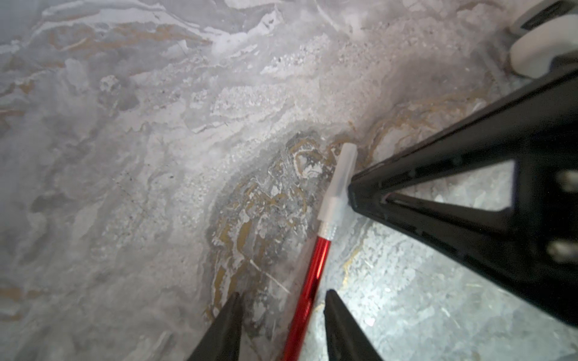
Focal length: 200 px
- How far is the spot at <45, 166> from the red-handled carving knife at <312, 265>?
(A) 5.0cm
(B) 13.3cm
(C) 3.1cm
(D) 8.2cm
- B
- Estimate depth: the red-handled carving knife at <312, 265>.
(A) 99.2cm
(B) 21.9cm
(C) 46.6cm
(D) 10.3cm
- D
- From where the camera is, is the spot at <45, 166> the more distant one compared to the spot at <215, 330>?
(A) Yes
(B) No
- A
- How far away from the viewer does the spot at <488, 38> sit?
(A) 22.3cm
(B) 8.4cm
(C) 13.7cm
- C
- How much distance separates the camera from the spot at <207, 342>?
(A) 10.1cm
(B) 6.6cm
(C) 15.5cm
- B
